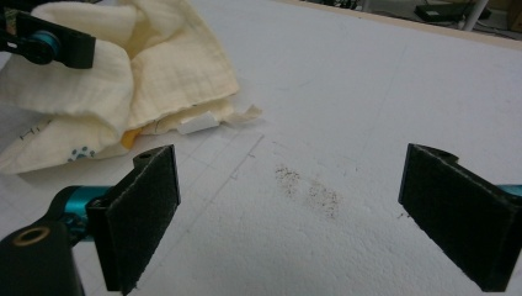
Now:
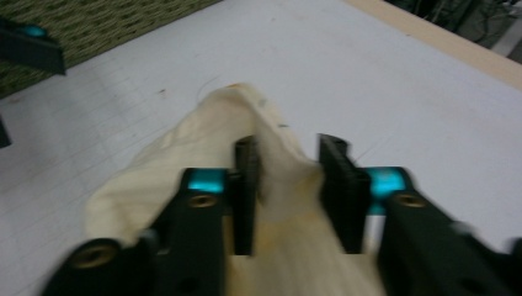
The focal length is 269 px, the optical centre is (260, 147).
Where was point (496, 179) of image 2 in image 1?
[288, 38]
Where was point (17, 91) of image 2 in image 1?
out of view
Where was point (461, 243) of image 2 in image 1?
on the gripper
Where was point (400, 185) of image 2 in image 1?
on the gripper
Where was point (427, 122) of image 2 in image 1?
[251, 26]
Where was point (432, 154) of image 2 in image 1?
[254, 37]
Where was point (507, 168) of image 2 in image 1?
[293, 33]
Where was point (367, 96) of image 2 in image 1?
[215, 23]
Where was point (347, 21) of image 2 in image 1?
out of view
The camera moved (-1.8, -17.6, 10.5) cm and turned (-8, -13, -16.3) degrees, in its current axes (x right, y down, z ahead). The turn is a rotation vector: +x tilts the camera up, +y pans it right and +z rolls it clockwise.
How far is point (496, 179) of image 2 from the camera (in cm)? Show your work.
In image 1: (288, 38)
Lens distortion: small
Without the rotation = (288, 38) rotated by (8, 13, 16.3) degrees = (396, 6)
Parallax in y = 6 - 179 = -173 px
Pixels from centre = 6 - 147 = -141 px
Depth = (focal length * move down - pixels from centre * move ahead) / parallax = (269 * (-17.6) - (-141) * 10.5) / (-173) = (-4734.4 - (-1480.5)) / (-173) = -3253.9 / (-173) = 18.8 cm
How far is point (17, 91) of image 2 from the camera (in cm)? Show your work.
In image 1: out of view, so can't triangulate
Depth by eye: about 25.3 cm
